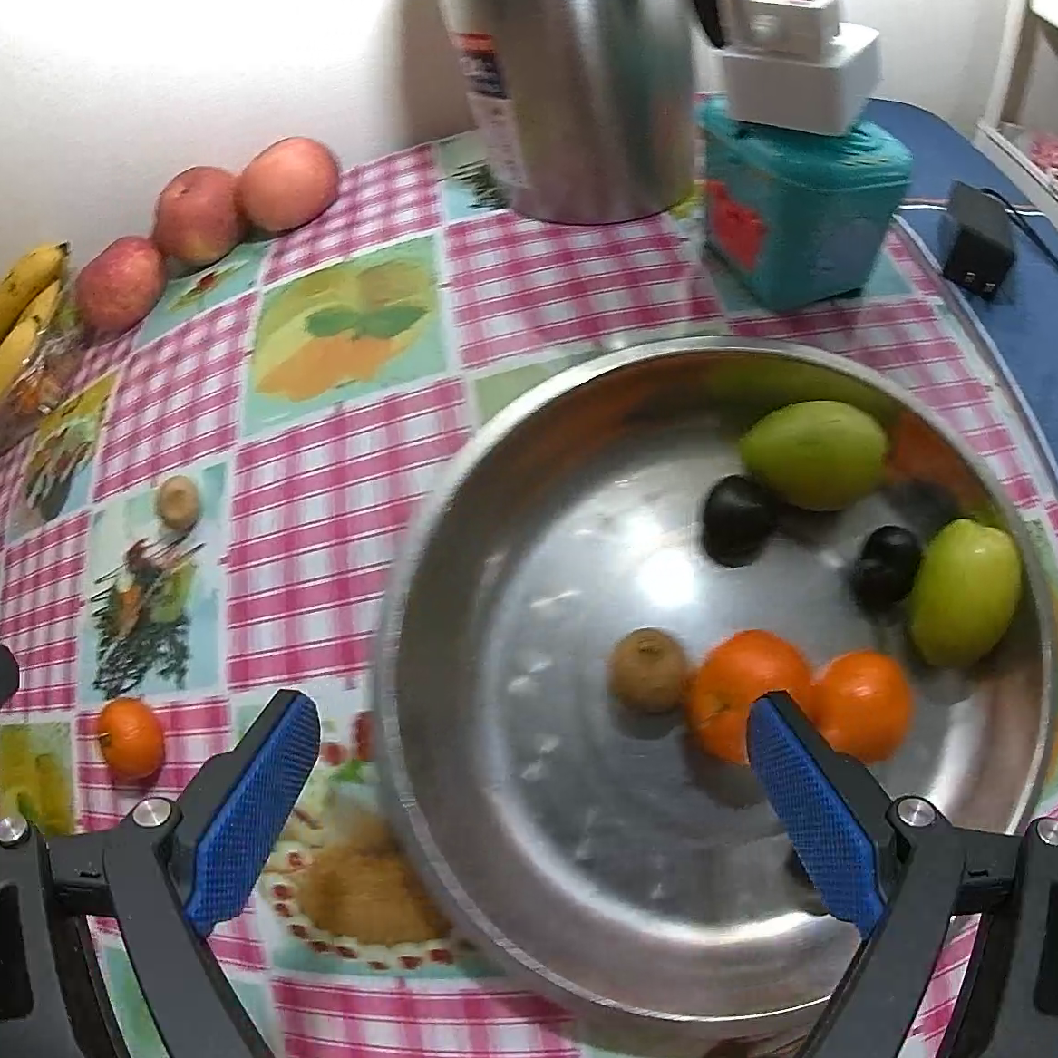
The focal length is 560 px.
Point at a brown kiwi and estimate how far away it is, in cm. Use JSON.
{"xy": [650, 670], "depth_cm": 16.5}
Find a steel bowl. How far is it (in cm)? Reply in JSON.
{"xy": [723, 945], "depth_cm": 14.3}
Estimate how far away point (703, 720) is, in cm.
15.5
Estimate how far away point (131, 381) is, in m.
0.307
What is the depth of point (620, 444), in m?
0.211
